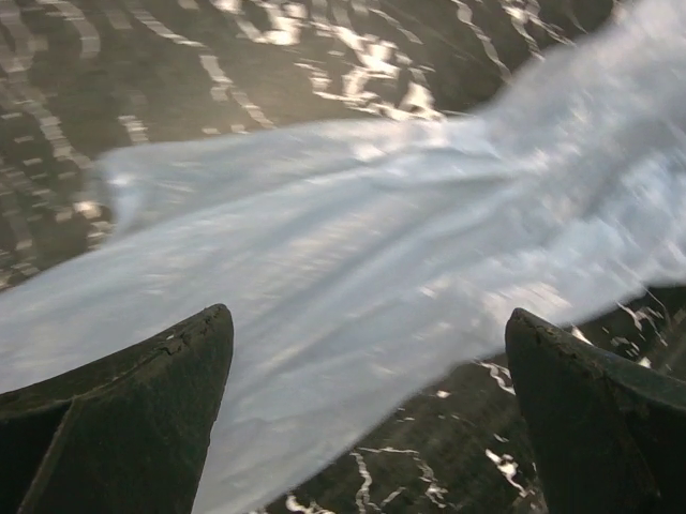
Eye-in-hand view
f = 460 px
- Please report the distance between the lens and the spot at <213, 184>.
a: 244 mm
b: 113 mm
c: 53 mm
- a
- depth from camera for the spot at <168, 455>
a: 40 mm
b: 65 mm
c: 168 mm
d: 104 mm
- d
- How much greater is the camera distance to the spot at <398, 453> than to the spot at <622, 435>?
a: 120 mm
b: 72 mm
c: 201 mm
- c
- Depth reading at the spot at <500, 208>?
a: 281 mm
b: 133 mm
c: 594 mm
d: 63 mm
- a
